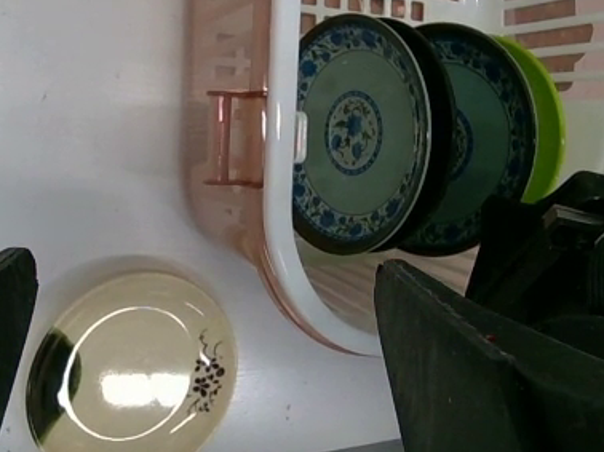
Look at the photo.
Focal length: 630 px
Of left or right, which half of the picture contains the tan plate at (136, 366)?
left

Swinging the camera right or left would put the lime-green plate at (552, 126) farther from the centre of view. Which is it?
left

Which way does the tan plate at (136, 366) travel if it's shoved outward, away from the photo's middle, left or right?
left

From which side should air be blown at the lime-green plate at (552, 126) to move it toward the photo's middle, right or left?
right

